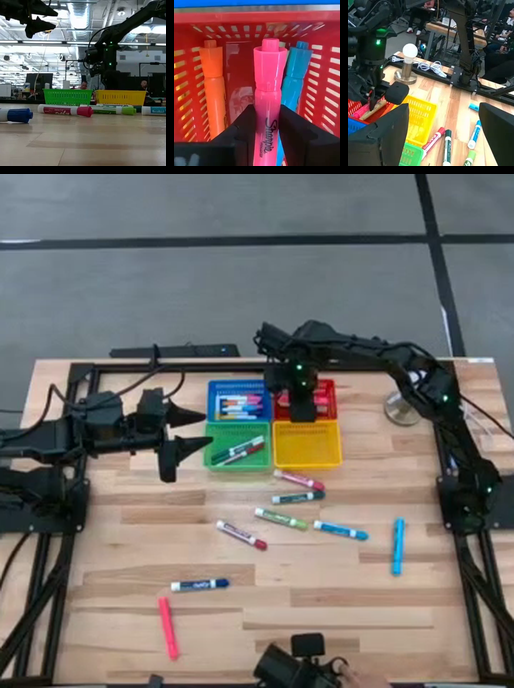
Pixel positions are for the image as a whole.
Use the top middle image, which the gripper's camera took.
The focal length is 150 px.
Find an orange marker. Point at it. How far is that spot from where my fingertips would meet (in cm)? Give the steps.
Where the fingertips would meet: at (266, 109), depth ≈ 10.9 cm
Orange marker: at (214, 87), depth ≈ 12.2 cm
Ahead = object depth - fingertip depth = 12.2 - 10.9 = 1.3 cm
Right of the fingertips ≈ -4.1 cm
Down from the fingertips ≈ -1.5 cm
Straight-line distance = sqrt(ahead^2 + right^2 + down^2) = sqrt(1.3^2 + (-4.1)^2 + (-1.5)^2) = 4.6 cm
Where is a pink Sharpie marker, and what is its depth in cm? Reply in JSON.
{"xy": [268, 92], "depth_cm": 8.8}
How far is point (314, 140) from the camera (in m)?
0.058
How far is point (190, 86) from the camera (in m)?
0.109
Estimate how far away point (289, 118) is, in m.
0.081
